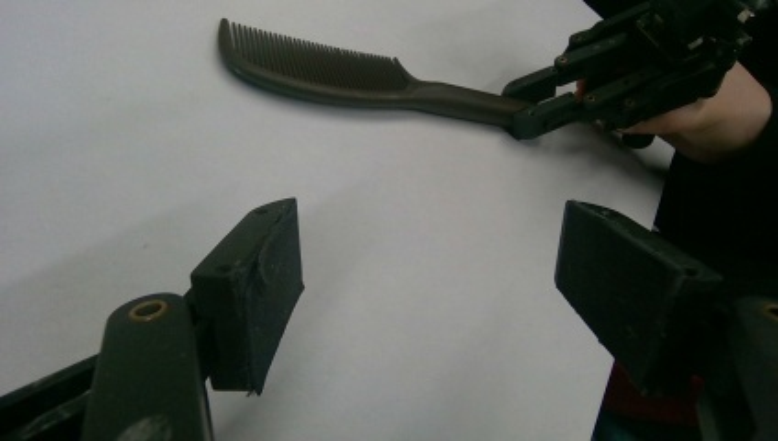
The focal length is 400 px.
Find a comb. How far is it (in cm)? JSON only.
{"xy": [309, 70], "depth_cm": 21.0}
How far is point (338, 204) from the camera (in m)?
0.18
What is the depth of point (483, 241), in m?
0.21
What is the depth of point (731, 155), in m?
0.32
